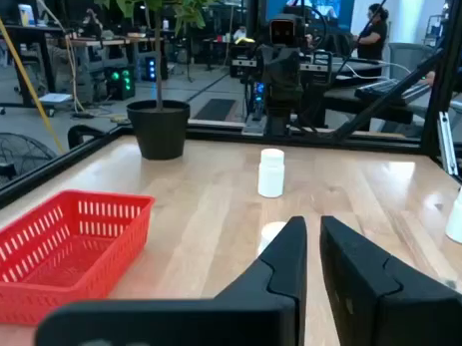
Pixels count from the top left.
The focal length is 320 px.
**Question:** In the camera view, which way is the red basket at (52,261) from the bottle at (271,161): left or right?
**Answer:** left

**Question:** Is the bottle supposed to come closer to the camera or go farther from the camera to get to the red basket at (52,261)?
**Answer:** closer

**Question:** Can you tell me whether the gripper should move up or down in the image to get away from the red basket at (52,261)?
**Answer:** up

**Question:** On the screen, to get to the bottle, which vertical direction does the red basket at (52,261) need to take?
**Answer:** up

